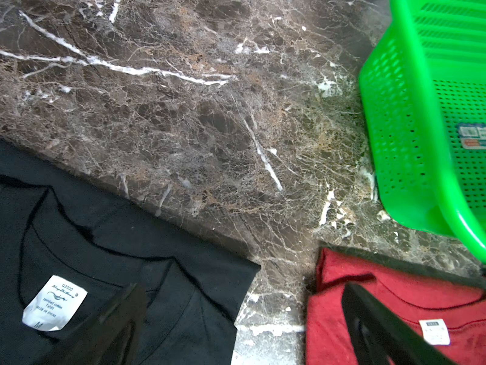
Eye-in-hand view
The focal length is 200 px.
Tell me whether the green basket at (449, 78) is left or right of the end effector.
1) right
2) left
1
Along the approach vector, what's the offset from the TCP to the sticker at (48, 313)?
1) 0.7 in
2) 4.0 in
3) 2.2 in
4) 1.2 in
4
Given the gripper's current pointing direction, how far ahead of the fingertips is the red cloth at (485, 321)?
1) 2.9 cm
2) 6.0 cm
2
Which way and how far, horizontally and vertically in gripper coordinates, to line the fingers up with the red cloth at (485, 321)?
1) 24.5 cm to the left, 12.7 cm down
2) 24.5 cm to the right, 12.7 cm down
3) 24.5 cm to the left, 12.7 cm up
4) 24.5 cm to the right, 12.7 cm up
2
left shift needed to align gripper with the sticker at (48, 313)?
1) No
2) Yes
2
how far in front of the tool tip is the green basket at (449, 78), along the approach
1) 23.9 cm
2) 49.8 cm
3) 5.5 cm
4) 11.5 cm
1
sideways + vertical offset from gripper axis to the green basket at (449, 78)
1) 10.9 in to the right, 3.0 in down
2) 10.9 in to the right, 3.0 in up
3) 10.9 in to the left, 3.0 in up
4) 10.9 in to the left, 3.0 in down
2
